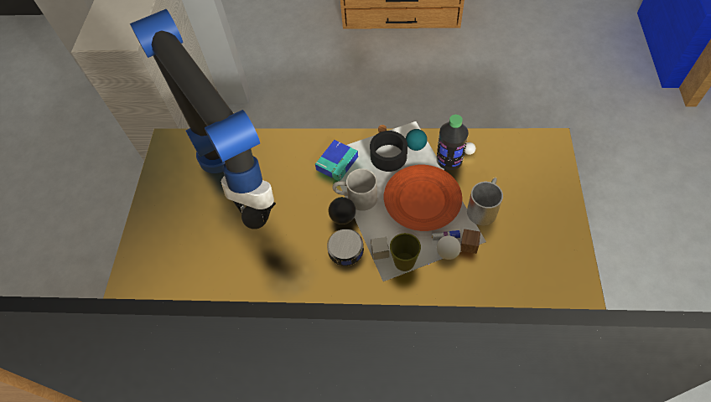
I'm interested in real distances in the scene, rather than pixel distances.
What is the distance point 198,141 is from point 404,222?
542 millimetres

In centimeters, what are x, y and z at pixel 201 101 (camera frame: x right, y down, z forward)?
(-30.3, -19.6, 106.7)

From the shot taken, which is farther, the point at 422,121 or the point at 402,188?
the point at 422,121

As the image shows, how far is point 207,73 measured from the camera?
2.56 meters

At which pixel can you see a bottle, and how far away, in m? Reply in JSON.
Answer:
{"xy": [452, 143], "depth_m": 1.297}

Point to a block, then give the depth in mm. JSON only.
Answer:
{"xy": [470, 241], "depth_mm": 1240}

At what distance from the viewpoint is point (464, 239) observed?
1243 mm

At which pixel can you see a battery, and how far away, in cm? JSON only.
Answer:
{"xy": [441, 234], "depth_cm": 127.6}

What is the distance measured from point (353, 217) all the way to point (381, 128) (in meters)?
0.29

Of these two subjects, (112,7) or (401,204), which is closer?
(401,204)

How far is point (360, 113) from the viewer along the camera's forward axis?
2.71 metres

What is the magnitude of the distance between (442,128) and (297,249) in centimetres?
45.6

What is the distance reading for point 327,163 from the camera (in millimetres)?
1388

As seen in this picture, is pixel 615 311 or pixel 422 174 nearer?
pixel 615 311

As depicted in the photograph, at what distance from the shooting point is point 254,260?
129.1 cm

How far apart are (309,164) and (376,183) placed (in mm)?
224

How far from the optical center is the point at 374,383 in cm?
92.8

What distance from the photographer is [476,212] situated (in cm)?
126.5

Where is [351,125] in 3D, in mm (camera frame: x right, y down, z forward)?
(-19, -375, 2674)

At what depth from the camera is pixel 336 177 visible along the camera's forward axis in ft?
4.53

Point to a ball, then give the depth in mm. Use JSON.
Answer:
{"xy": [342, 210], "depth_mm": 1274}
